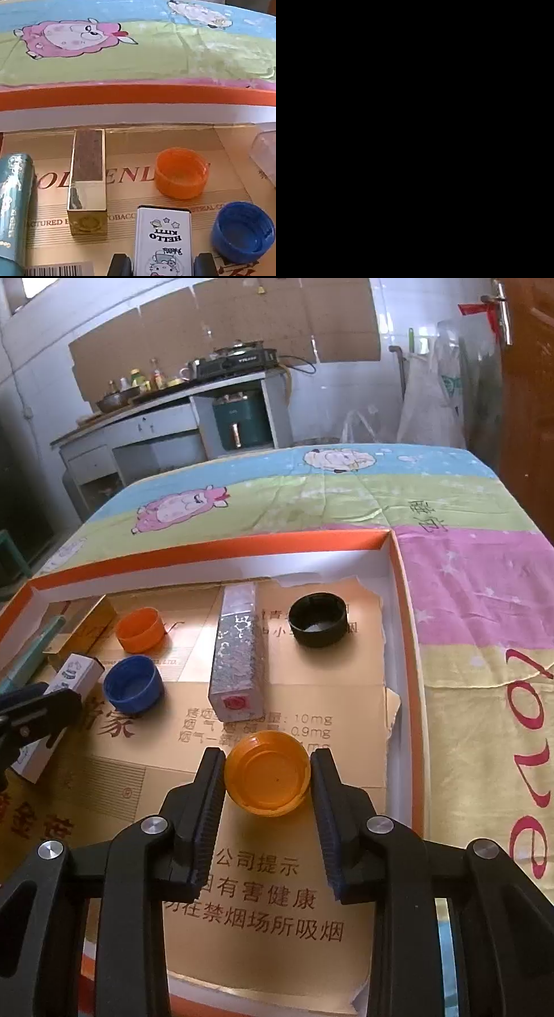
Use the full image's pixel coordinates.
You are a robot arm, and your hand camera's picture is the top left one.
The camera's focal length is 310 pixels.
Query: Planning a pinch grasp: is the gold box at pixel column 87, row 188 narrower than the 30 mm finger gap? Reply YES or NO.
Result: YES
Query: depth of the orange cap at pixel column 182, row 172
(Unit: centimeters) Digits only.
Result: 17.1
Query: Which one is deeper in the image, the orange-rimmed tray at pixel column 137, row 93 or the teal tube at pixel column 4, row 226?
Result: orange-rimmed tray
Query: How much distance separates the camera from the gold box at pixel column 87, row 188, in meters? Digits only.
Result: 0.138
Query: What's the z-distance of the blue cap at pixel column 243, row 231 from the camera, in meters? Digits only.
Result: 0.149
